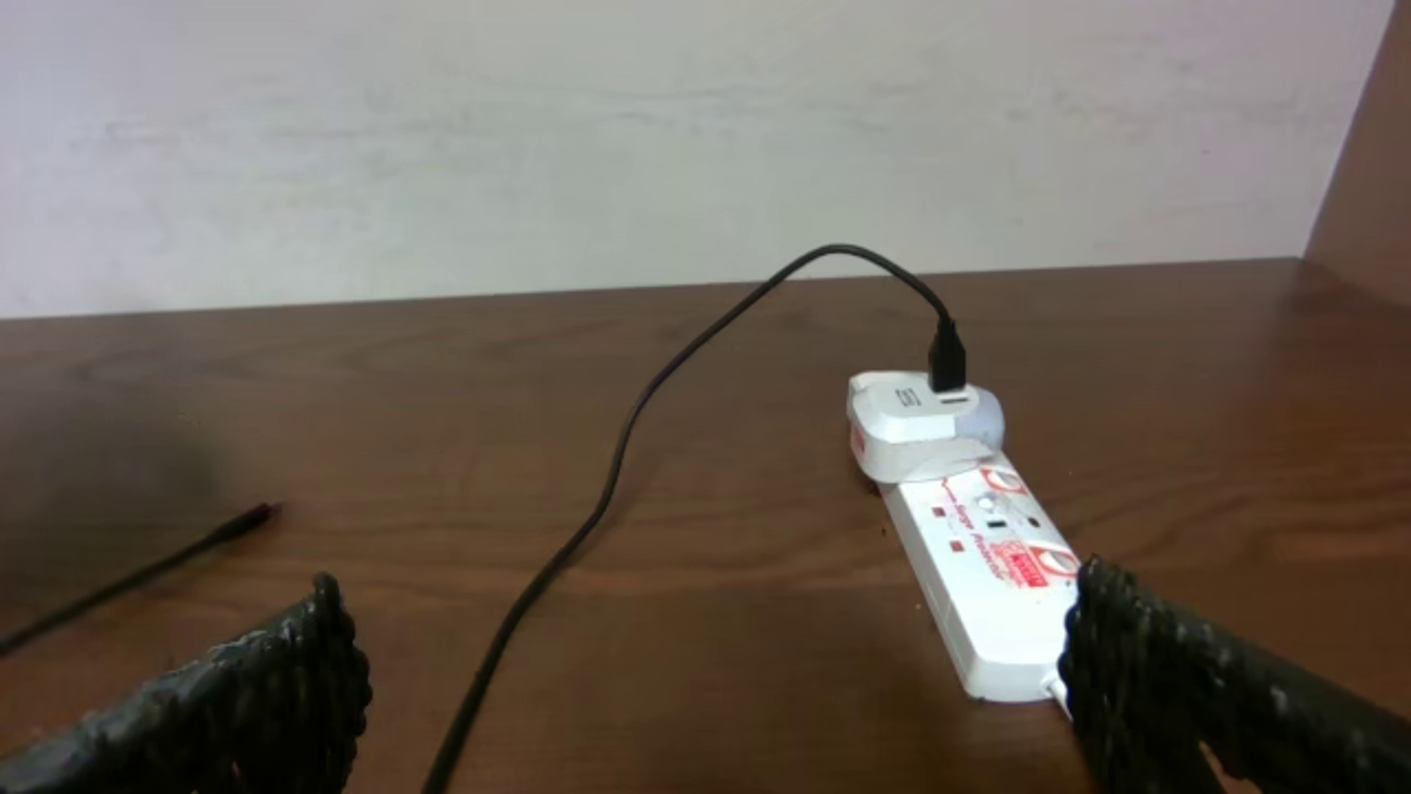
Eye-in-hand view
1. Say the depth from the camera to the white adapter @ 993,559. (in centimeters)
Roughly 30 cm
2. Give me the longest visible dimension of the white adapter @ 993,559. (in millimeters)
Roughly 156 mm
